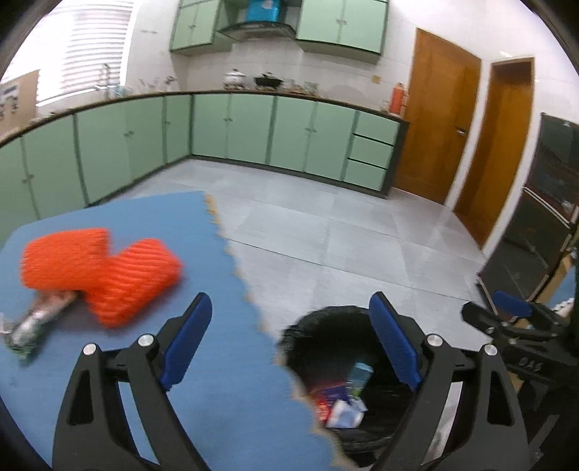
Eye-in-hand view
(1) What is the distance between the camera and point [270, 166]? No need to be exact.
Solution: 82 in.
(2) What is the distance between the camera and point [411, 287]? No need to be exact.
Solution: 40 in.
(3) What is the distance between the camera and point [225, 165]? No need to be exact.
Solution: 84 in.
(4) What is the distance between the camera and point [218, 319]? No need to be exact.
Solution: 8 in.
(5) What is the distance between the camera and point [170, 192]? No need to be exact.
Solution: 59 in.
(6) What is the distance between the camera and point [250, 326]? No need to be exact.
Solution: 7 in.
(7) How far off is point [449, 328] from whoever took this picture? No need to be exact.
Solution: 32 in.
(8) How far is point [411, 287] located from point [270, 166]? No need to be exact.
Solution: 65 in.
